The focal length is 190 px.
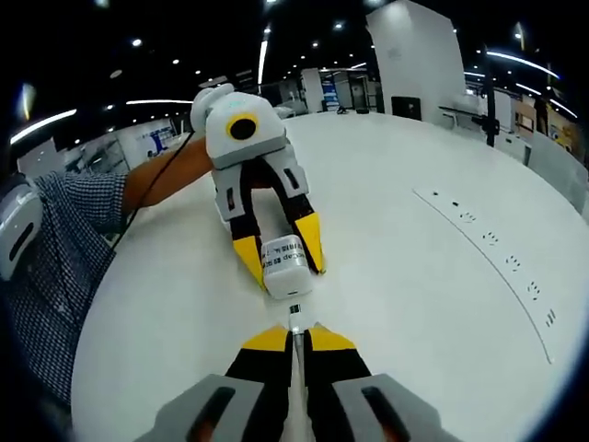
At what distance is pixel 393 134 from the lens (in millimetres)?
530

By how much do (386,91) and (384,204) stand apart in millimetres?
3251

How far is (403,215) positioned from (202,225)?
11.61 inches

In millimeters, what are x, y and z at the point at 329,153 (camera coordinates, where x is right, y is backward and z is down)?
(80, -439, -191)

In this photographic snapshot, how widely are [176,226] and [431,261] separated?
1.272 feet

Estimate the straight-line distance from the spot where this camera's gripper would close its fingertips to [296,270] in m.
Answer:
0.032

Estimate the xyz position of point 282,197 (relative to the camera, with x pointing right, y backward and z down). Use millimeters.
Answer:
(-15, -190, -34)

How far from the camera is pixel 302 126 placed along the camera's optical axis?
0.901m

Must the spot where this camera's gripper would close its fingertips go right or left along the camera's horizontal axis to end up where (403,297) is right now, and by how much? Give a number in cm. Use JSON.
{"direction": "right", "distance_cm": 7.5}

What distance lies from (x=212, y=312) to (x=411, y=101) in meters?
2.878

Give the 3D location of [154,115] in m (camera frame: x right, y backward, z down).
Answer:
(-4.996, -4.473, -4.074)

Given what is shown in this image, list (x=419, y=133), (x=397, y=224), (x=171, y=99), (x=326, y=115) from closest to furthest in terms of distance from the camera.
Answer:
(x=397, y=224) → (x=419, y=133) → (x=326, y=115) → (x=171, y=99)

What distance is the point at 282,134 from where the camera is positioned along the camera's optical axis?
0.154 metres

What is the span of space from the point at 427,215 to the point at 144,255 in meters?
0.436

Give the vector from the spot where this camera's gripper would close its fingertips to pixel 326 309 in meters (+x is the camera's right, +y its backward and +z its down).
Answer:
(0.012, -0.016, 0.006)

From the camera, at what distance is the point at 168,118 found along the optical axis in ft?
17.791

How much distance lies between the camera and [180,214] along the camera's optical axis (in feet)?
1.143

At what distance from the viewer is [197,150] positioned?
27.2cm

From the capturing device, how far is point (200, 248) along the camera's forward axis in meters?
0.241

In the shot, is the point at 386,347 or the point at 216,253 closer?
the point at 386,347

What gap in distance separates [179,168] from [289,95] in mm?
7007

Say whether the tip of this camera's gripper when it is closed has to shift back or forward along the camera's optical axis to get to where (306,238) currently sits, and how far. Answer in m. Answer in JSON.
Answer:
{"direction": "forward", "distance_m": 0.041}

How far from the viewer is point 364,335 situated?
0.119m

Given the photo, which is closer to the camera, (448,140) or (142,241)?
(142,241)

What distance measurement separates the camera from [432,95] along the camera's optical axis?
4.921ft

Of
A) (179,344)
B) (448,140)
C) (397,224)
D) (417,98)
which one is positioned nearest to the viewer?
(179,344)
